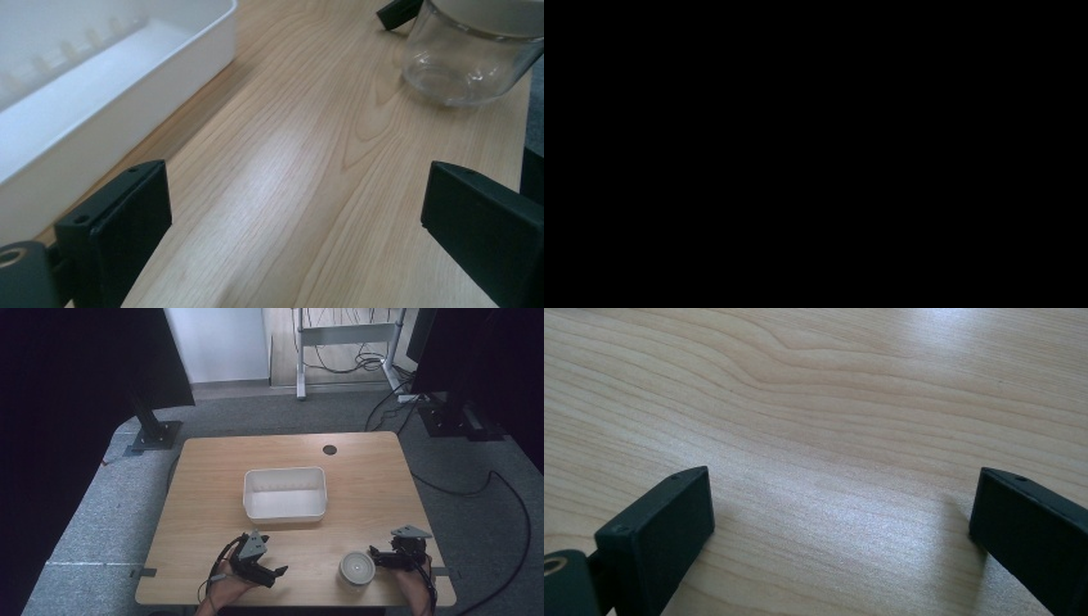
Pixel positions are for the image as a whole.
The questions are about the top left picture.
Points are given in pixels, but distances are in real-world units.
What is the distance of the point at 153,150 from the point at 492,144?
24.0 cm

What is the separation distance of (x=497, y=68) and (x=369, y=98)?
3.21 inches

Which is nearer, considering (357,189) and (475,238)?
(475,238)

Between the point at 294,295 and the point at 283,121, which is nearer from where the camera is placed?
the point at 294,295

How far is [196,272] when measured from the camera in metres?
0.147

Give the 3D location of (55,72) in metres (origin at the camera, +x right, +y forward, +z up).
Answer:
(-0.183, 0.233, 0.069)

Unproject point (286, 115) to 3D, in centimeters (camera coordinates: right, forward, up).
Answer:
(1.1, 21.3, 2.9)

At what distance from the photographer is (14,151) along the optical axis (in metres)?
0.192

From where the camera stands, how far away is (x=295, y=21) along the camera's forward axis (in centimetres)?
29.8

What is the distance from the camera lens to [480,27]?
0.161 meters

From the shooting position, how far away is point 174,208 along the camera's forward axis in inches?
6.64

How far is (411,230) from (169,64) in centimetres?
17.4

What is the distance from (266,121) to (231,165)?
4.5cm

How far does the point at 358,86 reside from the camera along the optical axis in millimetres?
234

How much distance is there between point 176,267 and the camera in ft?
0.488

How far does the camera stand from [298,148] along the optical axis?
7.68 inches

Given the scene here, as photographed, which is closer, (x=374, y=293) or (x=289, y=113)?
(x=374, y=293)
